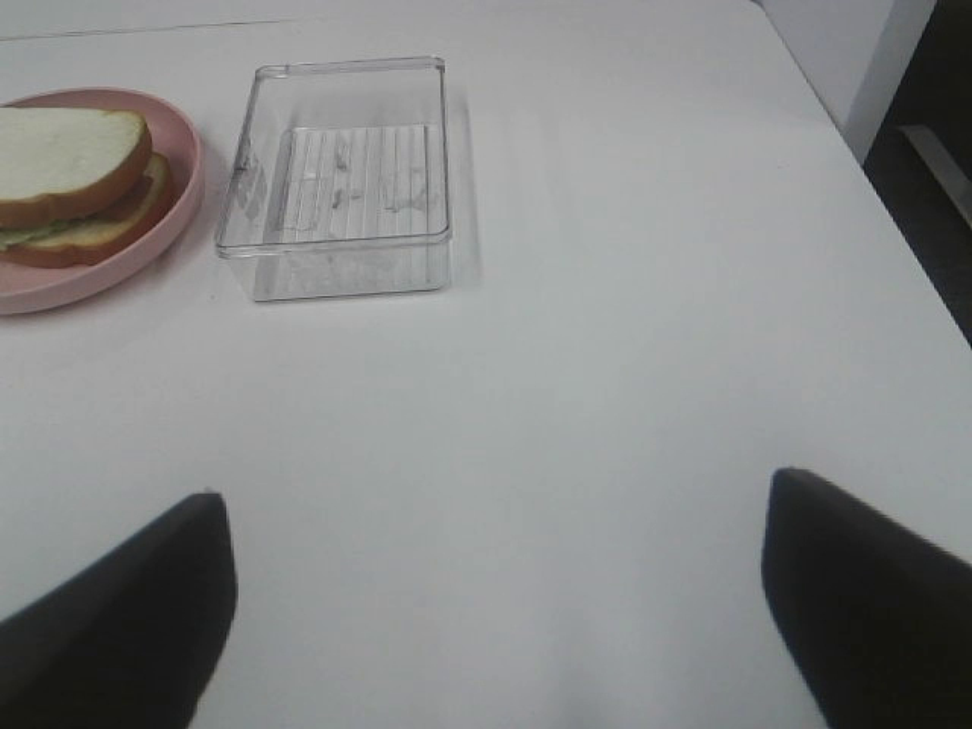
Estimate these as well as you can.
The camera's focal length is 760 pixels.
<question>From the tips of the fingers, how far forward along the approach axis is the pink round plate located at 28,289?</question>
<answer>Something like 31.6 centimeters.</answer>
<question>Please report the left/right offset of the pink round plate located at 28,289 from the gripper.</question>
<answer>Approximately 25.1 centimeters left.</answer>
